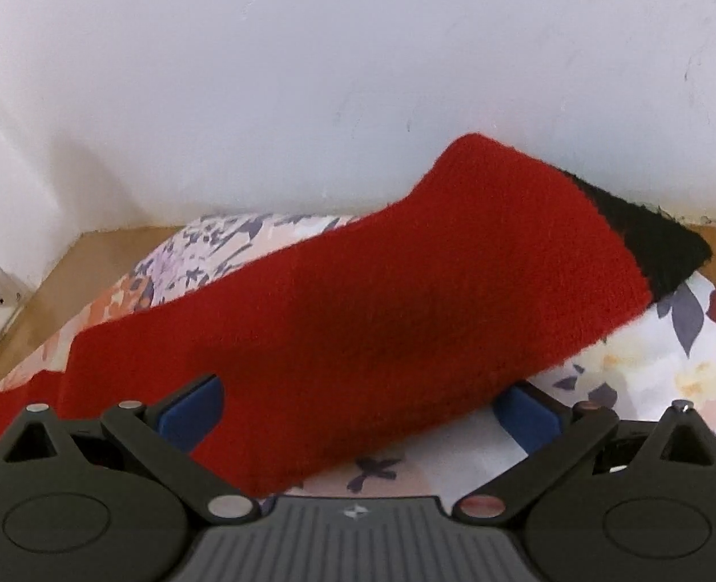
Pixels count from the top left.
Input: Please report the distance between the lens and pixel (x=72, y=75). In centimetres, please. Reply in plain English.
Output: Pixel (x=72, y=75) appears at a camera distance of 30.3 centimetres.
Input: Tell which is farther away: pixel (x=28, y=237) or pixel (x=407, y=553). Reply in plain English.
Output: Comparing how far pixel (x=28, y=237) and pixel (x=407, y=553) are from the camera, the farther is pixel (x=28, y=237).
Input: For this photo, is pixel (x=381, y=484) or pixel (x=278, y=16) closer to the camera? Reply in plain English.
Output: Weighing pixel (x=381, y=484) against pixel (x=278, y=16) for camera distance, the nearer is pixel (x=381, y=484).
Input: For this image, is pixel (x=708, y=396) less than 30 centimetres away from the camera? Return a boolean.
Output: True
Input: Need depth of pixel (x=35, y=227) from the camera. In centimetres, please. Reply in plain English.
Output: The camera is separated from pixel (x=35, y=227) by 57.1 centimetres.
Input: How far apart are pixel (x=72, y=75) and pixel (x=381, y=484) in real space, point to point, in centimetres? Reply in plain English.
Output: The vector from pixel (x=72, y=75) to pixel (x=381, y=484) has a length of 42.6 centimetres.
